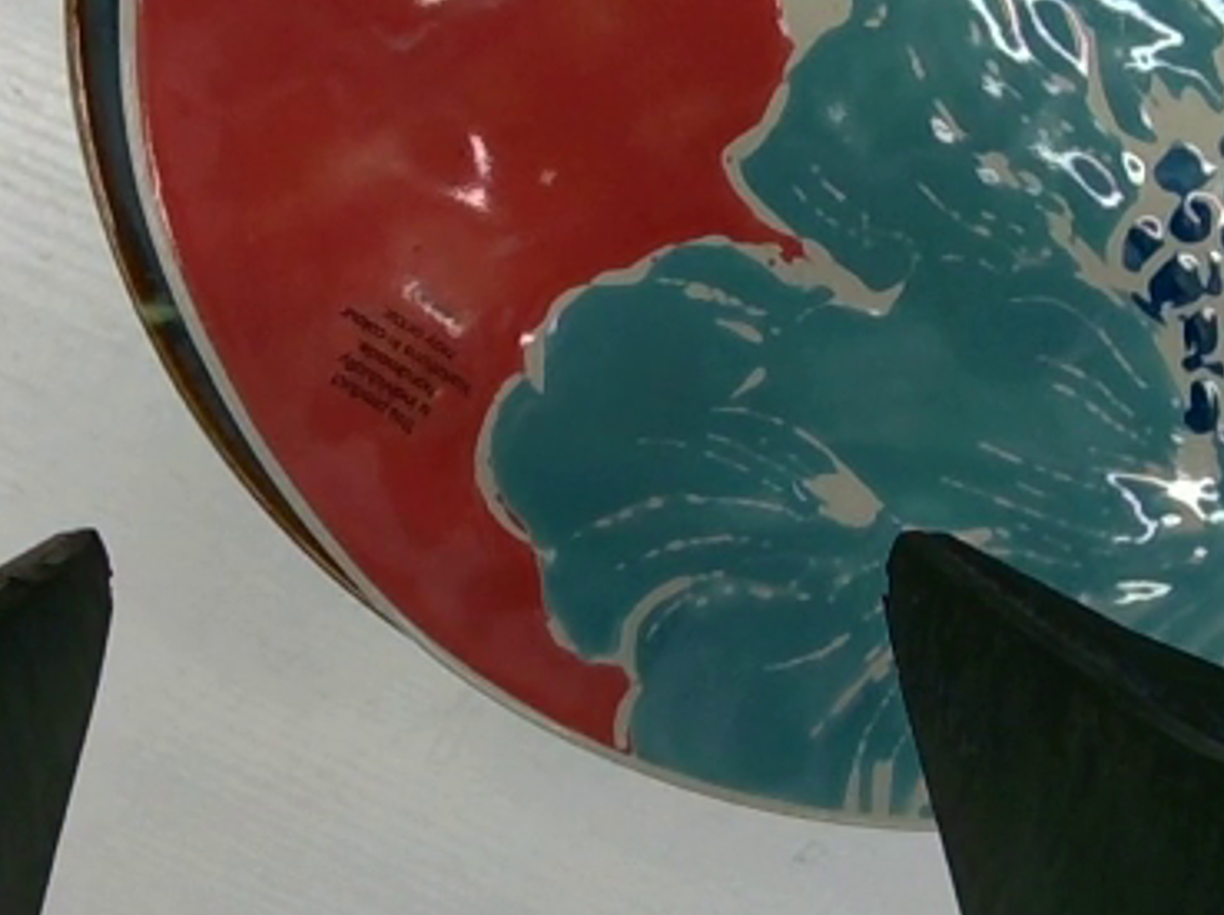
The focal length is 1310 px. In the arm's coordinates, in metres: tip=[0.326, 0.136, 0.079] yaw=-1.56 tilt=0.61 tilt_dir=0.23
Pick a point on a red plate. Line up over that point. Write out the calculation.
Red plate: at (522, 58)
Where the gripper would land: (536, 450)
Gap right in the picture ≈ -0.002 m
Gap up in the picture ≈ 0.056 m
Picture right, in the arm's axes = (cos(yaw), sin(yaw)) = (cos(-1.56), sin(-1.56)) = (0.011, -1.000)
Picture up, in the arm's axes = (-sin(yaw), cos(yaw)) = (1.000, 0.011)
Move = gap right · picture right + gap up · picture up = -0.002 · (0.011, -1.000) + 0.056 · (1.000, 0.011) = (0.056, 0.003) m
Target = tip + move = (0.326, 0.136) + (0.056, 0.003) = (0.382, 0.139) m
Length of the move = √(0.056² + 0.003²) = 0.056 m
Lined up to begin with (within 0.02 m)? 0.056 ≥ 0.02, so no
